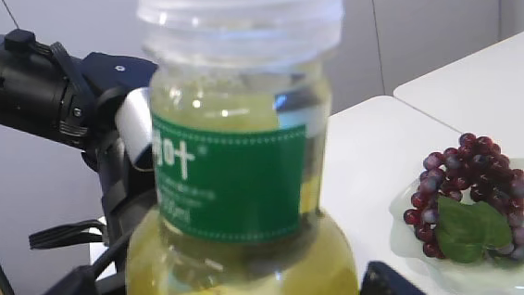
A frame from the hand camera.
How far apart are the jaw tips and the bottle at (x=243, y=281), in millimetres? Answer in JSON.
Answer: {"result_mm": 19}
